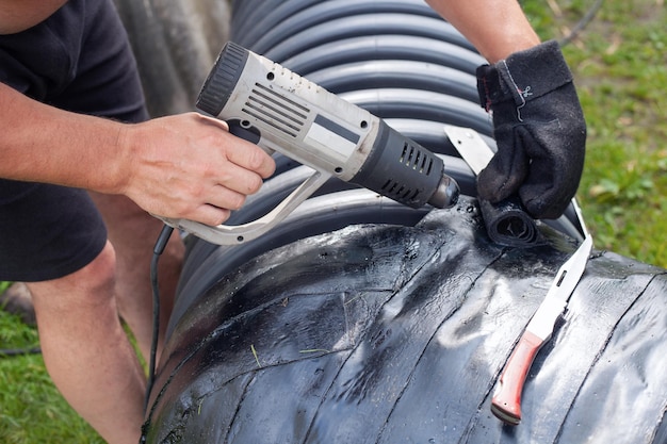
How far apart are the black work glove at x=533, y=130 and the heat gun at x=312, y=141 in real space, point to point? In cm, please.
20.8
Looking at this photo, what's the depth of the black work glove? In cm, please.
108.7
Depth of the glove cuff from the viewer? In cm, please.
110.5
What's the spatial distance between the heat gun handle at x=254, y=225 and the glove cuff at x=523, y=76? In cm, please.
29.0
